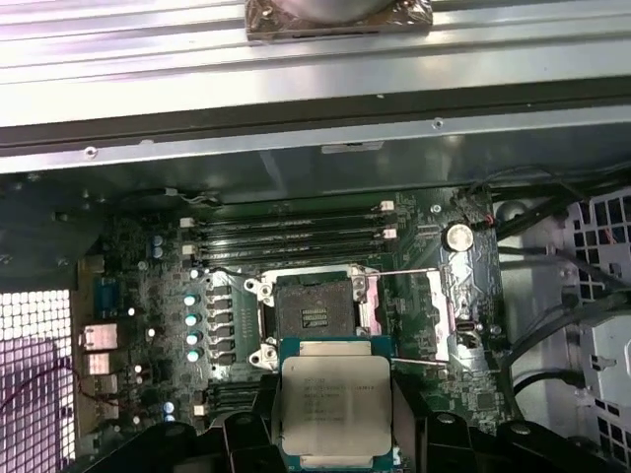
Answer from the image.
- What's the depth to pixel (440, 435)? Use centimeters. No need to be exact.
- 10 cm
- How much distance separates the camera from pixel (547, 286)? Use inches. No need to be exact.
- 12 in
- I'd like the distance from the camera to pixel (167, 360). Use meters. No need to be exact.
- 0.29 m
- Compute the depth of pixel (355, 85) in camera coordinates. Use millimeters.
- 334 mm
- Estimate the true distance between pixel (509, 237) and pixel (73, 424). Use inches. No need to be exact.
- 14 in
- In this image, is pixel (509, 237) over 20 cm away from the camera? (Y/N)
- Y
